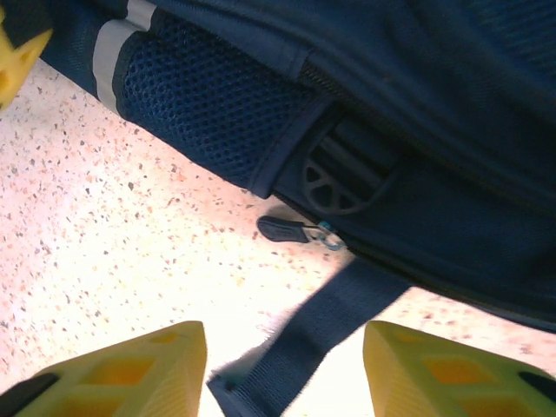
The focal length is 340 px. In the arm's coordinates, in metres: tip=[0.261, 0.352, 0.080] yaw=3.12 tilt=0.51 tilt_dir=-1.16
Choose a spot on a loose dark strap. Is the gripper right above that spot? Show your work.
Loose dark strap: at (326, 334)
Going straight down, the gripper lands at: (316, 287)
Error right in the picture ≈ 0.004 m
Error up in the picture ≈ -0.021 m
Picture right, in the arm's axes = (cos(yaw), sin(yaw)) = (cos(3.12), sin(3.12)) = (-1.000, 0.022)
Picture up, in the arm's axes = (-sin(yaw), cos(yaw)) = (-0.022, -1.000)
Move = error right × picture right + error up × picture up = 0.004 × (-1.000, 0.022) + (-0.021) × (-0.022, -1.000) = (-0.004, 0.021) m
Goal = tip + move = (0.261, 0.352) + (-0.004, 0.021) = (0.257, 0.373) m
Length of the move = √((-0.004)² + 0.021²) = 0.021 m
Lined up (within 0.02 m)? 0.021 ≥ 0.02, so no
